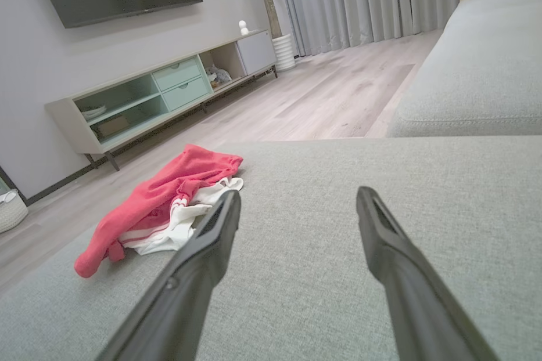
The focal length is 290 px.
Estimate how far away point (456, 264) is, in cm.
18.9
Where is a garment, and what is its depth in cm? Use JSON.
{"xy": [166, 238], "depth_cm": 29.7}
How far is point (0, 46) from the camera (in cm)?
154.6
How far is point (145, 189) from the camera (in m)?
0.342
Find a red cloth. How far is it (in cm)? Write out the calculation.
Pixel: (199, 167)
Endpoints: (76, 260), (219, 153)
Size in pixels = sqrt((219 - 76)**2 + (260 - 153)**2) = 179 px
Physical size ~ 21.2 cm
Depth = focal length * physical size / size in pixels = 290 * 21.2 / 179 = 34.3 cm
